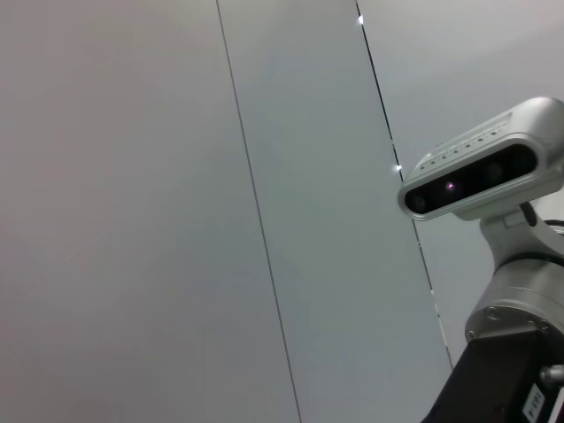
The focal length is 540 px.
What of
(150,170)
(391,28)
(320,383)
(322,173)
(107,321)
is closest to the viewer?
(107,321)

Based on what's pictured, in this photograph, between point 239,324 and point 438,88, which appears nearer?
point 239,324

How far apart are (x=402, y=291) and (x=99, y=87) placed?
54.4 cm

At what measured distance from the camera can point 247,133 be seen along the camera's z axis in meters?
0.67

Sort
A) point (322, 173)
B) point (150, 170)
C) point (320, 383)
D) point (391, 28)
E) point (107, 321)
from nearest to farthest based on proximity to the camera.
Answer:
point (107, 321) → point (150, 170) → point (320, 383) → point (322, 173) → point (391, 28)

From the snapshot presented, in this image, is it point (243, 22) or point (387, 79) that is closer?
point (243, 22)

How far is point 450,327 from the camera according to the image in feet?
2.97

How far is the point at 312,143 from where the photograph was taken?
764mm

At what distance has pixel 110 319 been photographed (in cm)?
45.5

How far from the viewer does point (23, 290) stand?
408mm

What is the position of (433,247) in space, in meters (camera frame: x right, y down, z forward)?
(0.254, 0.060, 0.913)

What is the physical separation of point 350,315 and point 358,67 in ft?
1.42

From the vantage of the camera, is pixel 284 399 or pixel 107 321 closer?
pixel 107 321

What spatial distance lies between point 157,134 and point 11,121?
0.15 meters

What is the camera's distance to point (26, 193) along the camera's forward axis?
43.1 cm

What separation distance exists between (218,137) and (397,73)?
42.7 cm

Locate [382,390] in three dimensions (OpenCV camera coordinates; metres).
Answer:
(0.136, 0.243, 0.735)

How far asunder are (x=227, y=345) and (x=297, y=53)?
450 mm

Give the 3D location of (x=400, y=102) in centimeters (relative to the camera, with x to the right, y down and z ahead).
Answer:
(20.2, -18.6, 92.4)

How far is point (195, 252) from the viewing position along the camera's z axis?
54.8 cm

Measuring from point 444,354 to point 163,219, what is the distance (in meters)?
0.57

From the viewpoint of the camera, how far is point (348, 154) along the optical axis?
0.83m

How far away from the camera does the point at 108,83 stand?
0.53 m
